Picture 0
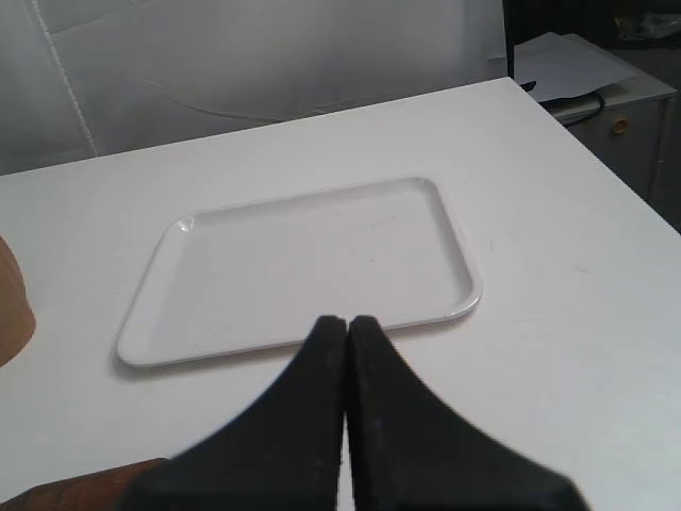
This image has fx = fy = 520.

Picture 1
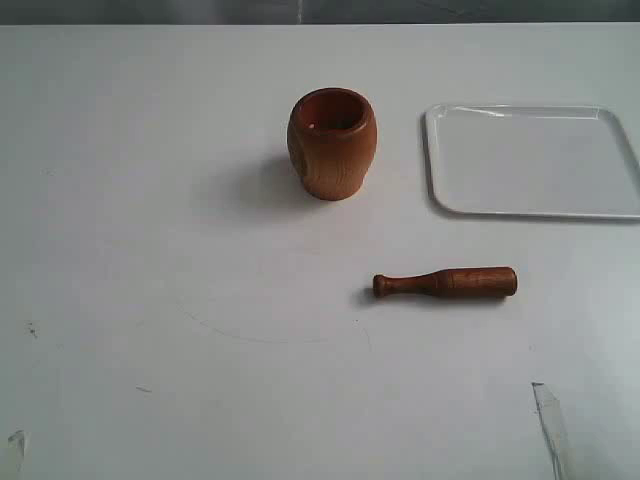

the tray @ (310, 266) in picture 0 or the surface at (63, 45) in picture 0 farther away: The surface at (63, 45) in picture 0.
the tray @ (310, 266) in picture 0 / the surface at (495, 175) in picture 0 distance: 21.1 cm.
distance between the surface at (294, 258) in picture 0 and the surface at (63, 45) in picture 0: 52.2 cm.
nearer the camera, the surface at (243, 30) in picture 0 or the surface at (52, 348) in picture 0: The surface at (52, 348) in picture 0.
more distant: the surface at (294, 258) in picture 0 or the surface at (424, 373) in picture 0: The surface at (294, 258) in picture 0.
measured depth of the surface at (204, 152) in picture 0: 67.6 cm.
